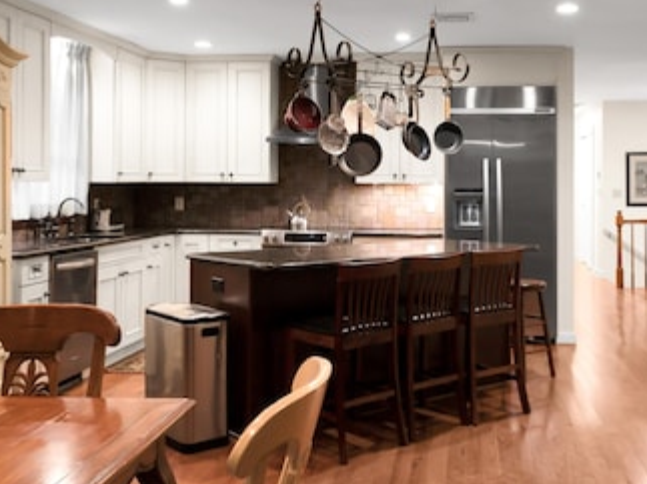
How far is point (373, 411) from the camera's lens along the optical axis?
4557 millimetres

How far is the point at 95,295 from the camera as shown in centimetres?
548

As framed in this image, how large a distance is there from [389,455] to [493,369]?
0.92 metres

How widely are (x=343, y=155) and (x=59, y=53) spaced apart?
94.5 inches

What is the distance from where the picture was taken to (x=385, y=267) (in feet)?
12.5

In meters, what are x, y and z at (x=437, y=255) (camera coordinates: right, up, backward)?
(0.63, -0.07, -4.14)

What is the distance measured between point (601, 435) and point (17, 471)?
3263 millimetres

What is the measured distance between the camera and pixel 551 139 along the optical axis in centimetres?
624

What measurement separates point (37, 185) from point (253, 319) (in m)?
2.42

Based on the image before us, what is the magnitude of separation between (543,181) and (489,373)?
2.45m

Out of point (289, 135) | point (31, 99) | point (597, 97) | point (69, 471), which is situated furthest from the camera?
point (597, 97)

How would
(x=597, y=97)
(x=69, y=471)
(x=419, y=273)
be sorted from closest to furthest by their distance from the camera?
(x=69, y=471)
(x=419, y=273)
(x=597, y=97)

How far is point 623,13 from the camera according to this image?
490 cm

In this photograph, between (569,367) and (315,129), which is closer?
(315,129)

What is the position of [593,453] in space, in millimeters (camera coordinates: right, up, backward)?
(1338, -1043, -3729)

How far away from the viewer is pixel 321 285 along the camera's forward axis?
14.2 ft

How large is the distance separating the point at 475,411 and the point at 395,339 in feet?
2.55

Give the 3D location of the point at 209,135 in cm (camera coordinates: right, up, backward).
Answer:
(-102, 98, -707)

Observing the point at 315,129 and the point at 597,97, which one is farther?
the point at 597,97

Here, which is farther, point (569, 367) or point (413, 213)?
point (413, 213)

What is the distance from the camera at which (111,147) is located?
21.1 ft

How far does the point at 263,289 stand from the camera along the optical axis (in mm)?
4090

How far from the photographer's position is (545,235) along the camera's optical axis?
6291mm
